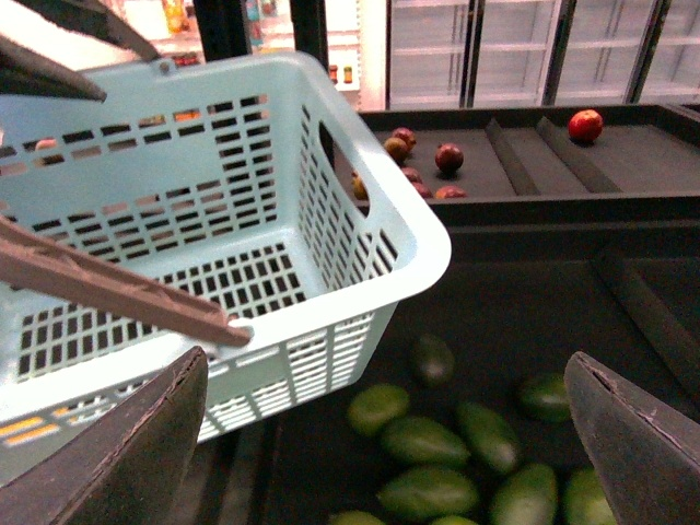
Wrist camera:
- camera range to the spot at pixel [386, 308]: 0.25 metres
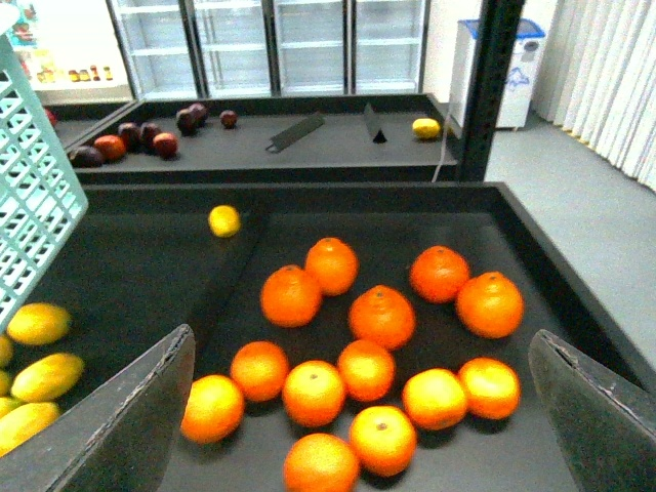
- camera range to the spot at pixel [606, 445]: 0.08 metres
